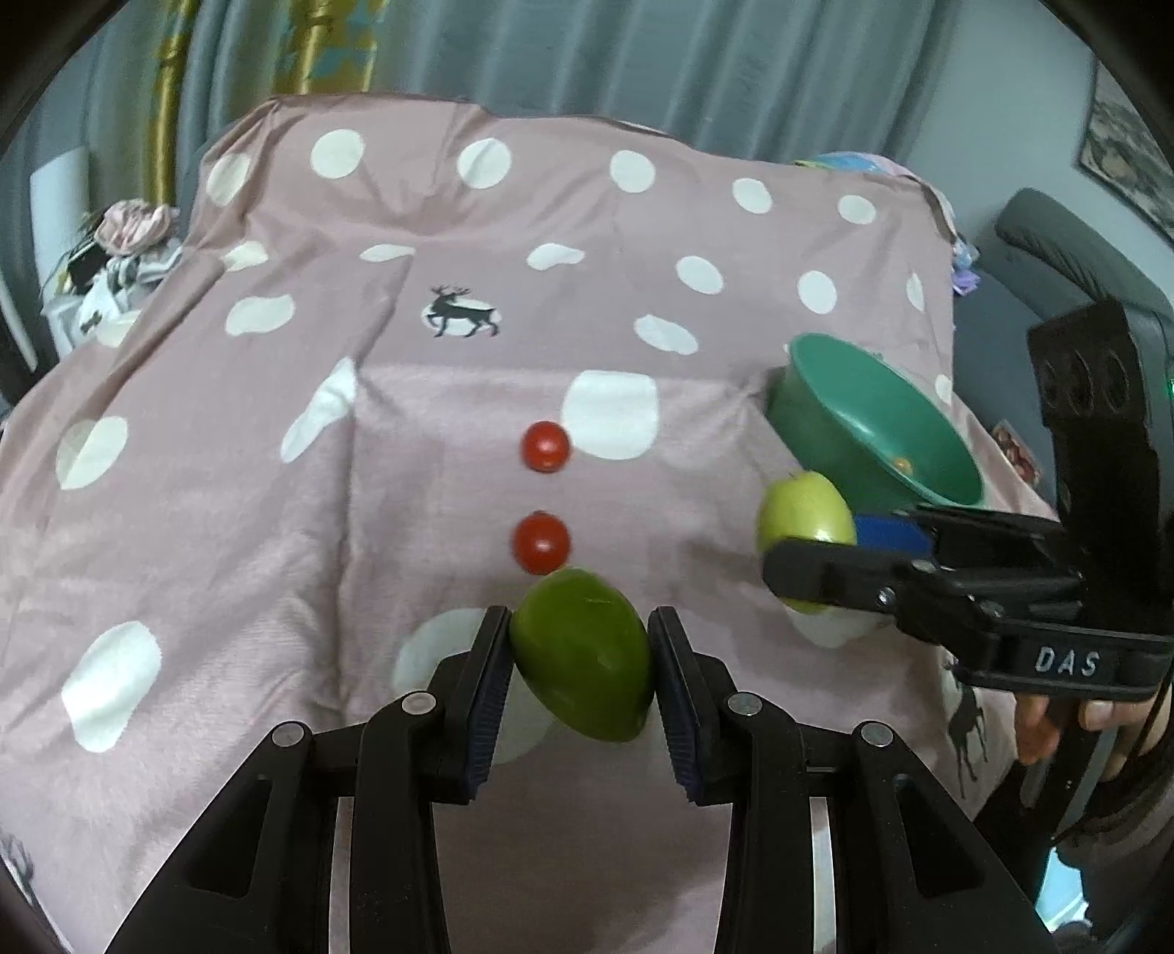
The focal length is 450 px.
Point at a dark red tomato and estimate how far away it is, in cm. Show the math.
Pixel: (540, 538)
Edge pixels: (516, 559), (566, 527)
Span in the image = √((566 - 516)² + (559 - 527)²) = 59 px
Physical span ≈ 2.7 cm
Depth = focal length × physical span / span in the image = 450 × 2.7 / 59 = 20.6 cm
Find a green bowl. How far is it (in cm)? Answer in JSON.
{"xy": [874, 459], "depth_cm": 23.2}
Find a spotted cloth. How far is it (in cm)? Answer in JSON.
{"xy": [263, 498], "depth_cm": 19.4}
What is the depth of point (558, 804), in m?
0.14
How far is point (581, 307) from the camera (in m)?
0.41
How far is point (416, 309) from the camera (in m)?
0.35
